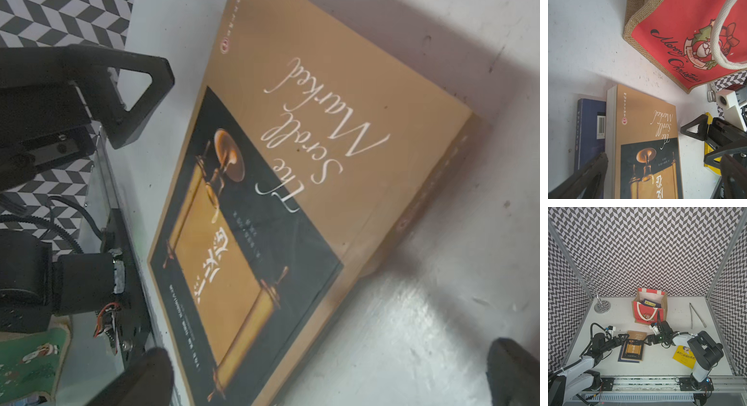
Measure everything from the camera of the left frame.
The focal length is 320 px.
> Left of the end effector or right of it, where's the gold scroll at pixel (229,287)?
left
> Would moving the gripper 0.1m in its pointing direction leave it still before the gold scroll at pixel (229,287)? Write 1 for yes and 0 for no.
0
